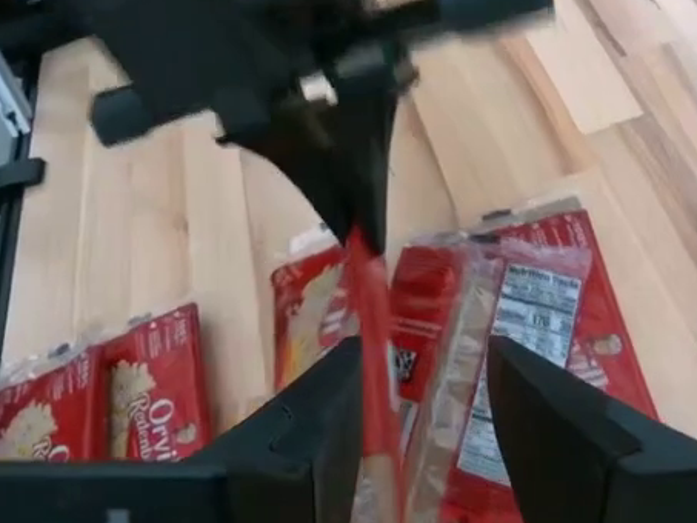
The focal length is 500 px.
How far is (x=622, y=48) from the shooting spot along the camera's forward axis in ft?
1.111

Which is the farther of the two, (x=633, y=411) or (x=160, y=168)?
(x=160, y=168)

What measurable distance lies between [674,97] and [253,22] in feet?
0.985

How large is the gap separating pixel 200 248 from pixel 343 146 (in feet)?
0.655

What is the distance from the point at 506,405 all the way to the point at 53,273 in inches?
15.73

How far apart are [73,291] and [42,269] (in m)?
0.042

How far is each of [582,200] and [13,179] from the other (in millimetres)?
464

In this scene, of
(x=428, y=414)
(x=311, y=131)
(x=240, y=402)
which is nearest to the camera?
(x=311, y=131)

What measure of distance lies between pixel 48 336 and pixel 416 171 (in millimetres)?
286

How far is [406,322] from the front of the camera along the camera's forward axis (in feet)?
0.897

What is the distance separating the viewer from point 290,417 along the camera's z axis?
0.069 metres

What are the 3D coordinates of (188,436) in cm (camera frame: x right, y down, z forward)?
(-8.5, 9.4, 27.2)

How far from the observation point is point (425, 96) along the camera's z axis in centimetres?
37.0

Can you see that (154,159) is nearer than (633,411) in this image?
No

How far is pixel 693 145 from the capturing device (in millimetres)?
291

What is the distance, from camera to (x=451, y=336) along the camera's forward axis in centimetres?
25.9

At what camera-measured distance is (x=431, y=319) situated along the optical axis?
10.55 inches

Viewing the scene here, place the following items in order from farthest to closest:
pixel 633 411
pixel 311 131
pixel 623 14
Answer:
pixel 623 14
pixel 311 131
pixel 633 411

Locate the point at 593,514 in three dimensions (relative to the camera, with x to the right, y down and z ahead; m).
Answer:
(0.032, 0.033, 0.062)

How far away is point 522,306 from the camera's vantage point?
0.817ft

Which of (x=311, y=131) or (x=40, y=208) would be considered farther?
(x=40, y=208)

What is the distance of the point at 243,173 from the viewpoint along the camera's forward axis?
1.274 ft

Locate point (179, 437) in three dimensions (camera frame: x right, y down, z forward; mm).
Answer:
(-91, 95, 274)
